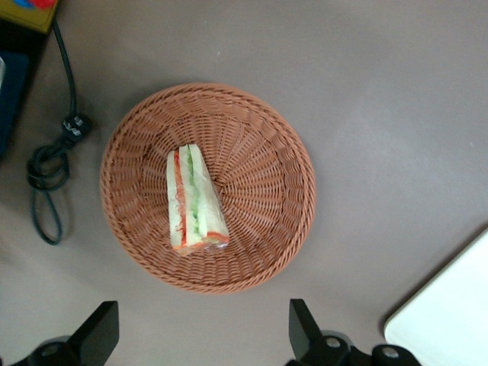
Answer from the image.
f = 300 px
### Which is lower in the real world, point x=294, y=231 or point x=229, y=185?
point x=229, y=185

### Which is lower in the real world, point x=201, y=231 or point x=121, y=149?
point x=121, y=149

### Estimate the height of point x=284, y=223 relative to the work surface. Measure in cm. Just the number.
2.7

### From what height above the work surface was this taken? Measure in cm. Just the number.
43.2

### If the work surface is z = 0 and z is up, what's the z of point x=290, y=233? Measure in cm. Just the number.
4.4

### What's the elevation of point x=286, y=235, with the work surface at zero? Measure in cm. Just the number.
4.0

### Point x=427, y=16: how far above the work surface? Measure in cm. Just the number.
0.0

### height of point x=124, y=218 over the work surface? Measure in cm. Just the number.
4.1

